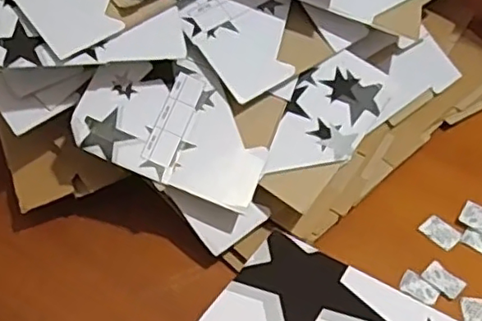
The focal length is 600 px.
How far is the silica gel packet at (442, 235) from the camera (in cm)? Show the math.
Edges: (424, 221), (456, 244)
Physical size ≈ 4.4 cm
Apparent size = sqrt((456 - 424)^2 + (244 - 221)^2) = 39 px
Distance from the camera = focal length * physical size / apparent size = 600 * 4.4 / 39 = 67.7 cm
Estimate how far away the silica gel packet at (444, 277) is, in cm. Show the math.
Edges: (426, 267), (460, 293)
Physical size ≈ 4.5 cm
Apparent size = sqrt((460 - 426)^2 + (293 - 267)^2) = 43 px
Distance from the camera = focal length * physical size / apparent size = 600 * 4.5 / 43 = 62.8 cm
